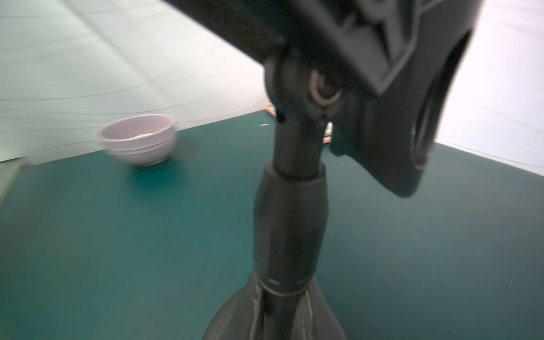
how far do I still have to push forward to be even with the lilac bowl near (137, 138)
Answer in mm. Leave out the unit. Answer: 237
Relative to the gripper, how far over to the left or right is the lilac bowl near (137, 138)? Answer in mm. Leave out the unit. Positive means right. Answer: -232
